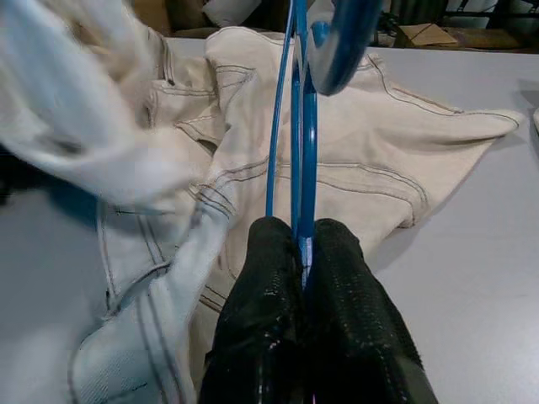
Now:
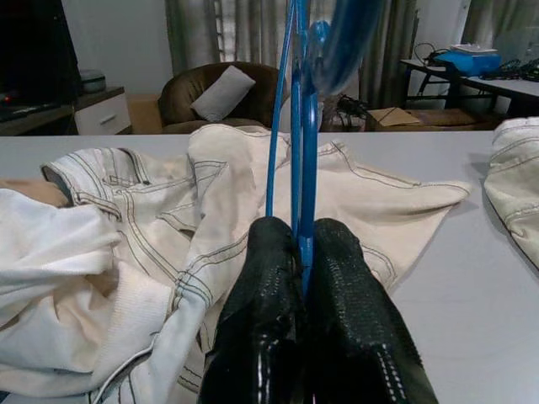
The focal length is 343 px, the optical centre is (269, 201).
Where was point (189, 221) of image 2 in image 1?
[208, 132]
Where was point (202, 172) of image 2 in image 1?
[226, 78]
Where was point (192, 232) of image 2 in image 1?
[212, 144]
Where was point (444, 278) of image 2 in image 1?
[481, 214]
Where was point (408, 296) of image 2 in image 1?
[443, 230]
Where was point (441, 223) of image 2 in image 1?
[482, 156]
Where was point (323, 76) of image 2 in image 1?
on the gripper
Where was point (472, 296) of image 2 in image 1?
[510, 235]
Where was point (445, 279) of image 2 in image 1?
[483, 216]
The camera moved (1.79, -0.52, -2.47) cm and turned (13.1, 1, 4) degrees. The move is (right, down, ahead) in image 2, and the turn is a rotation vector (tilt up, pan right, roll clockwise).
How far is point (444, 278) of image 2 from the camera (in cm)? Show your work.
In image 1: (481, 214)
Lens distortion: small
Without the rotation = (481, 214) rotated by (-13.1, -1, -4) degrees = (482, 279)
Parallax in x = 482 − 444 = 38 px
Pixels from centre = 482 − 269 = 213 px
Depth = (focal length × move right − pixels from centre × move ahead) ÷ parallax = (343 × 1.79 − 213 × (-2.47)) ÷ 38 = (613.97 − (-526.11)) ÷ 38 = 1140.08 ÷ 38 = 30.0 cm
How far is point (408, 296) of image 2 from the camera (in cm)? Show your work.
In image 1: (443, 230)
Lens distortion: small
Without the rotation = (443, 230) rotated by (-13.1, -1, -4) degrees = (447, 299)
Parallax in x = 447 − 408 = 39 px
Pixels from centre = 447 − 269 = 178 px
Depth = (focal length × move right − pixels from centre × move ahead) ÷ parallax = (343 × 1.79 − 178 × (-2.47)) ÷ 39 = (613.97 − (-439.66)) ÷ 39 = 1053.63 ÷ 39 = 27.0 cm
